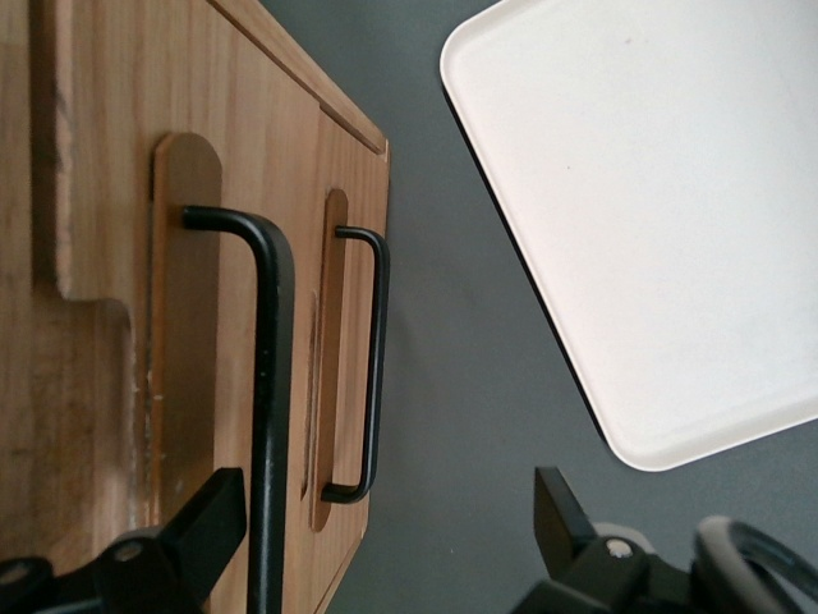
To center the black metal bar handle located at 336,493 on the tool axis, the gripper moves 1.5 inches to the left and 3.1 inches down.
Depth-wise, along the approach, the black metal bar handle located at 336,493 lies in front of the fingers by 5.4 inches.
